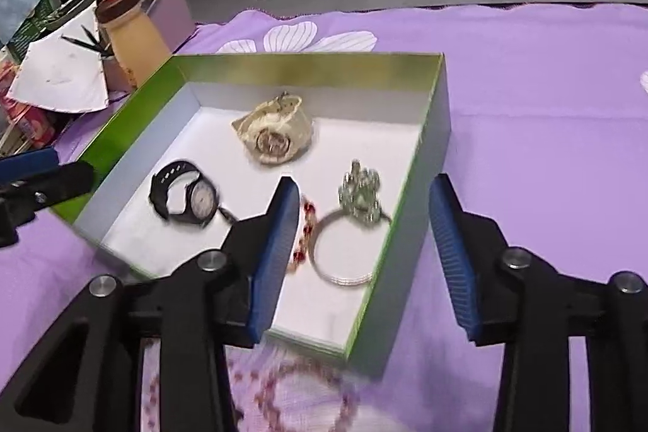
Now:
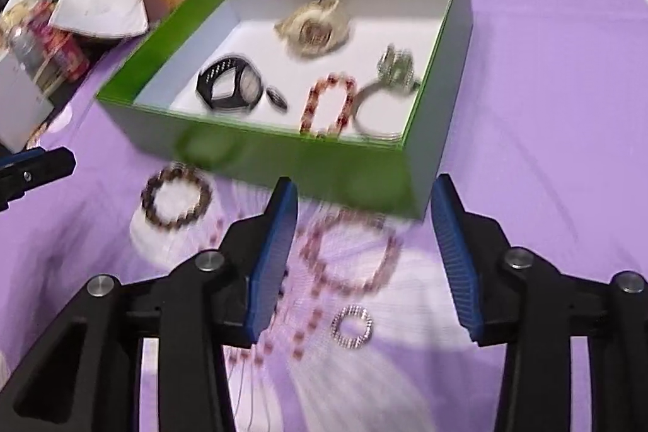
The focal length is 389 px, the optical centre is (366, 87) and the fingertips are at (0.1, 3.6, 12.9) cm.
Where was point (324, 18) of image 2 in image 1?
[283, 126]
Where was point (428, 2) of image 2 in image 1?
[401, 107]
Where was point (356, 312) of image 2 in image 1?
out of view
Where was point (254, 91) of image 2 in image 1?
[209, 206]
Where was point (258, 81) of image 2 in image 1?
[213, 193]
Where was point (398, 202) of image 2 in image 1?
[358, 354]
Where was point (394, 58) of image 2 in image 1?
[359, 180]
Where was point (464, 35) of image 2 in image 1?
[440, 145]
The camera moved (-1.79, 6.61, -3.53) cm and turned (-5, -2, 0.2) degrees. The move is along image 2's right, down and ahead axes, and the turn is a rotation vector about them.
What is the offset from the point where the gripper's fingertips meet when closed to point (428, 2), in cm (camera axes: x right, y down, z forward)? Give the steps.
Match in image 1: (401, 107)
Lens distortion: small
Corrected for the turn = (401, 107) rotated by (5, 2, -0.2) degrees = (415, 73)
Shift in y = 73 − 2 = 71 px
Pixels from centre = 73 − 87 = -14 px
Depth = (focal length × move down − pixels from centre × move ahead) / shift = (389 × 6.61 − (-14) × (-3.53)) / 71 = (2571.29 − 49.42) / 71 = 2521.87 / 71 = 35.5 cm
Right of the camera ≈ 5.9 cm
Down from the camera ≈ -8.0 cm
From the fingertips = (right, down, depth) − fingertips = (5.9, -8.0, 35.5) − (0.1, 3.6, 12.9) = (5.8, -11.6, 22.6) cm
Between the fingers? no
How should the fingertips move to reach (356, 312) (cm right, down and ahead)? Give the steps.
Match in image 1: out of view, so can't triangulate
Depth ≈ 18.4 cm
Right of the camera ≈ -0.5 cm
Down from the camera ≈ 12.1 cm
From the fingertips = (right, down, depth) − fingertips = (-0.5, 12.1, 18.4) − (0.1, 3.6, 12.9) = (-0.6, 8.5, 5.5) cm
Between the fingers? no
